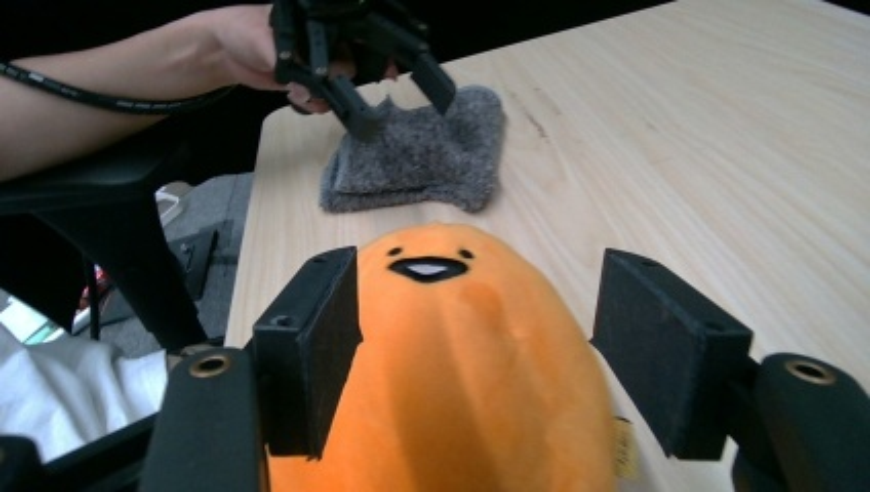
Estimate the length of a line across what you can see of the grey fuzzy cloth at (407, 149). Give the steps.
Actual span ≈ 13.0 cm
Endpoints: (339, 149), (499, 149)
Span in pixels = 499 - 339 = 160 px
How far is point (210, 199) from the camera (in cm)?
161.2
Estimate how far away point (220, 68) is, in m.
0.367
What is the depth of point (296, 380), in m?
0.069
